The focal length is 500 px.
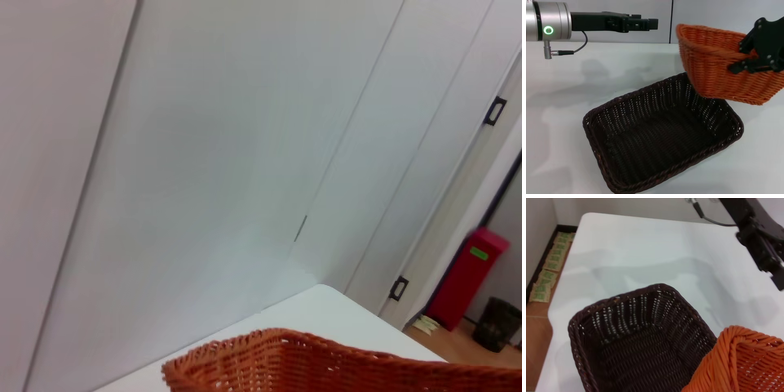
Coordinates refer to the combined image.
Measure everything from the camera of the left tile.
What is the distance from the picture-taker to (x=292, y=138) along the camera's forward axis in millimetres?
531

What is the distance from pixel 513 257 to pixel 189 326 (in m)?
2.75

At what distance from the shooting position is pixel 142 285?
44.2cm

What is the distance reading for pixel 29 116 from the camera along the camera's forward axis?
0.900ft

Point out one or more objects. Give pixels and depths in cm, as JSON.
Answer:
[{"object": "pale wall", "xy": [203, 164], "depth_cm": 42.5}]

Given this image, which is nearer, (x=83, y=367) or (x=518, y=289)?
(x=83, y=367)

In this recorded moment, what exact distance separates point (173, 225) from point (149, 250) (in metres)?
0.03

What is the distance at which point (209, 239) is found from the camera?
1.634 ft

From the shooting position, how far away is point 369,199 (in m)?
0.89

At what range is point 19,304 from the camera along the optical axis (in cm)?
33.6

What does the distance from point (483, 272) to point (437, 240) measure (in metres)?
0.66

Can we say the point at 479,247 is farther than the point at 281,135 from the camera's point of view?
Yes

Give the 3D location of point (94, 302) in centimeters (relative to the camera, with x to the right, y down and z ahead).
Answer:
(-12.9, 8.3, 40.0)

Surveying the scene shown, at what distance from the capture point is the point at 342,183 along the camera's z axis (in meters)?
0.73

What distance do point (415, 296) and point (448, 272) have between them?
1.902 feet

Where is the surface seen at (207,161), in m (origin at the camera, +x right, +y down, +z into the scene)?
(-0.041, -0.031, 0.427)

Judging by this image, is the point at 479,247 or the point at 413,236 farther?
the point at 479,247

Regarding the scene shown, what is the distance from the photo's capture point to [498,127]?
2104 mm
